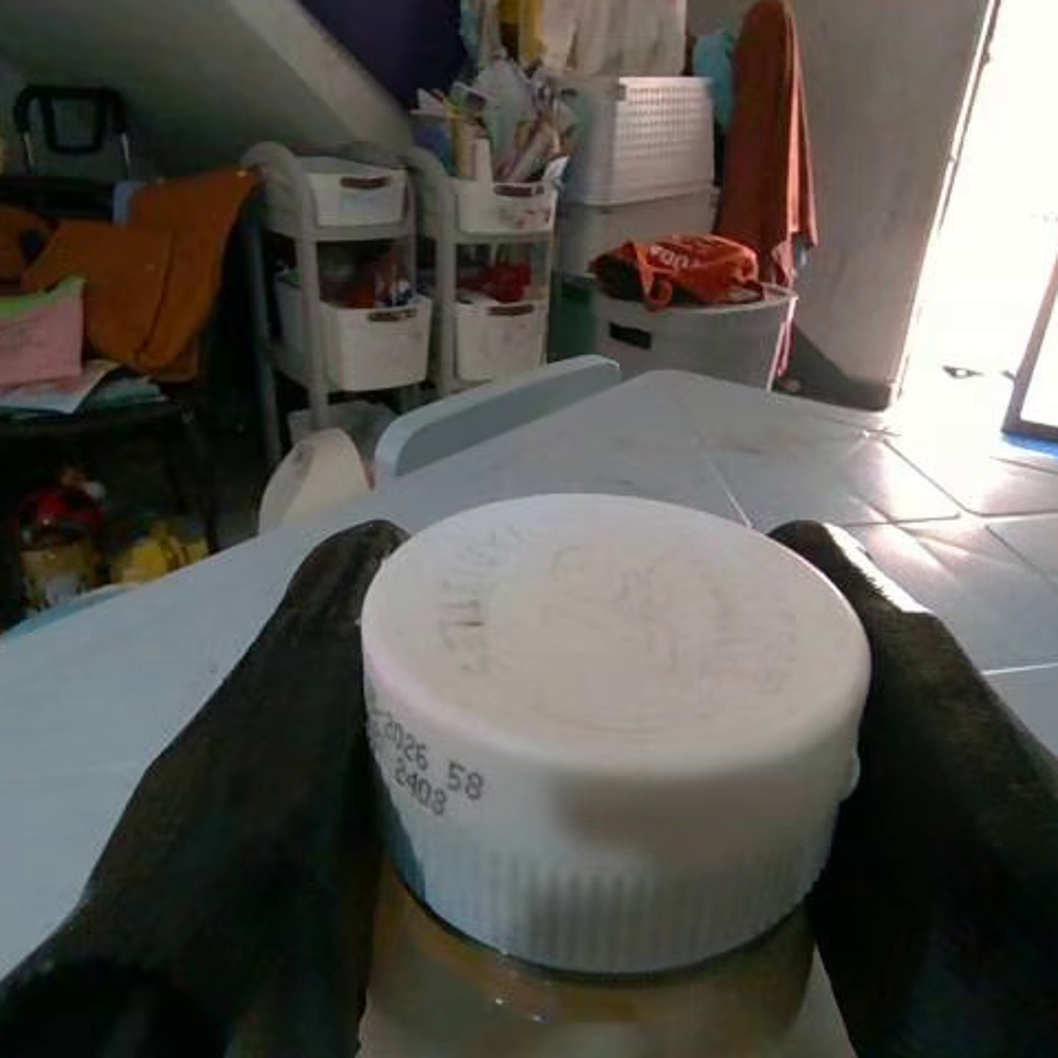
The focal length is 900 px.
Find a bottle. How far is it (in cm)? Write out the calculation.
Position in the image: (618, 684)
Endpoints: (380, 776), (854, 776)
Span in pixels = 854 − 380 = 474 px
Actual span ≈ 3.3 cm
Depth = focal length × actual span ÷ span in pixels = 900 × 3.3 ÷ 474 = 6.3 cm
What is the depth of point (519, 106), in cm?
148.0
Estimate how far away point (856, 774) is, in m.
0.066
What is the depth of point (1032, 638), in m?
0.345
